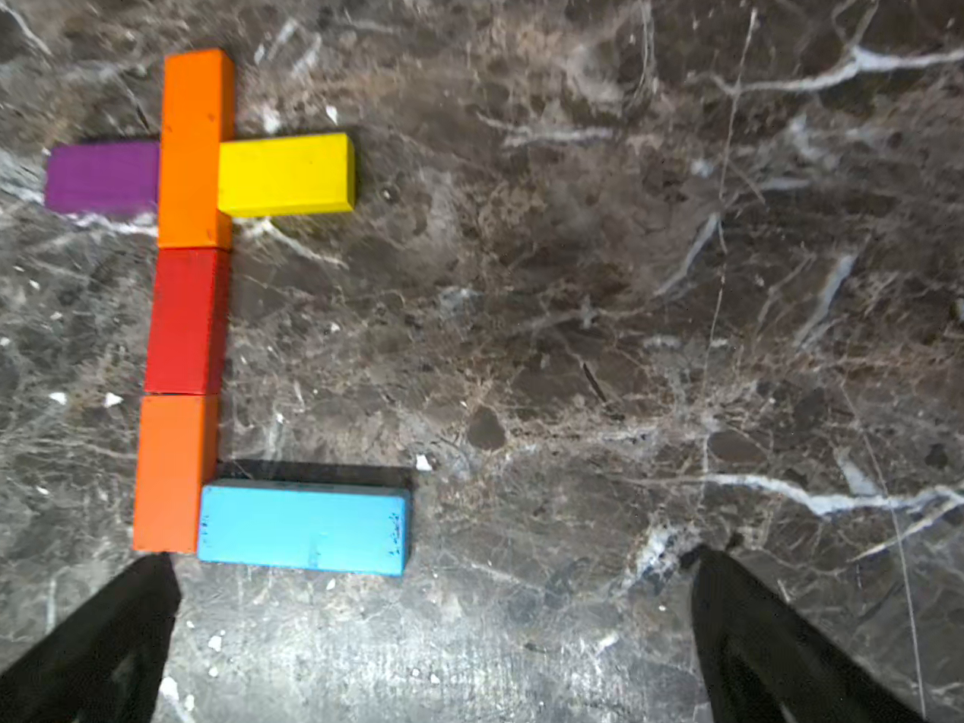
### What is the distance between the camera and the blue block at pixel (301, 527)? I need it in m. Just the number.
0.208

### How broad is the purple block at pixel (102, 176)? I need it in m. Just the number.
0.033

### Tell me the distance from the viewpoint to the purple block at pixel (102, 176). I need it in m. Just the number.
0.241

